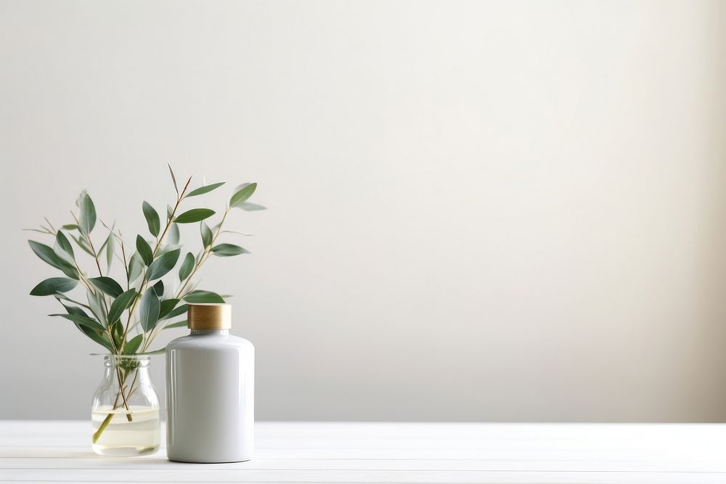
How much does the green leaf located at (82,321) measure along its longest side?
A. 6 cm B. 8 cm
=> A
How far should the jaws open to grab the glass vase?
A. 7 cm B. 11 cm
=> A
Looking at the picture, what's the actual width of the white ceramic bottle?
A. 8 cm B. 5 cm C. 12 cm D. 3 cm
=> A
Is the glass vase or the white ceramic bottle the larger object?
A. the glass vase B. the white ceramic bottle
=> B
